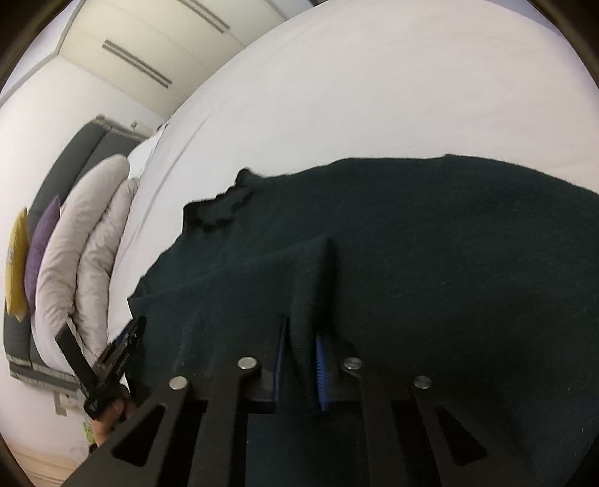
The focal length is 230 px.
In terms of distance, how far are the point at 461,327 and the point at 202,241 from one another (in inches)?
9.12

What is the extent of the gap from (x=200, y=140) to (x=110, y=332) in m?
0.55

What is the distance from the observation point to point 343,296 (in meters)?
0.12

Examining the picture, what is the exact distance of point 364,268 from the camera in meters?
0.12

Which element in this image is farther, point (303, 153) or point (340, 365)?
point (303, 153)

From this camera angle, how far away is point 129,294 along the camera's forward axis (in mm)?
360

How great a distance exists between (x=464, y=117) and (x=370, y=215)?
8.7 centimetres

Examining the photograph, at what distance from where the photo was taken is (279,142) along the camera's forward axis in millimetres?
180

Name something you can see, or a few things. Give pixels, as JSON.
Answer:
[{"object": "headboard", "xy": [75, 157]}]

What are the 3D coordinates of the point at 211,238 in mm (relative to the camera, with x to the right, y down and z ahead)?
(-88, -20, 219)

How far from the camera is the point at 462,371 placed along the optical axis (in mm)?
69

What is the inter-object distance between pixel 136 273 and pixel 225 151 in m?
0.29

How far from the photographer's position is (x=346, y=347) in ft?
0.29

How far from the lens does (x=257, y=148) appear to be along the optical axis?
201 millimetres

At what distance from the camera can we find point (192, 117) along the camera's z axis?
0.55 metres

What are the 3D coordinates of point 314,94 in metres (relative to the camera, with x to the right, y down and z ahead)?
(0.015, -0.155, 0.177)

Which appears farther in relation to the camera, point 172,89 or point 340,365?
point 172,89

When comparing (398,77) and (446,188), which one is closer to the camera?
(446,188)
